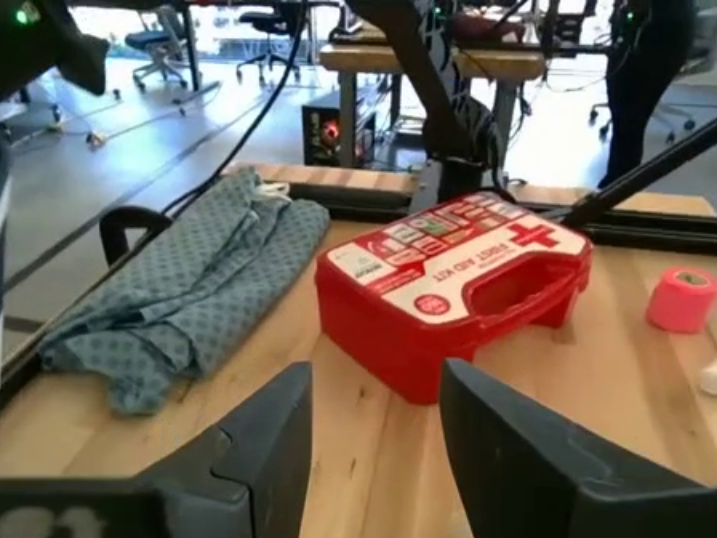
gripper approach distance the red first-aid pouch (cm): 34.3
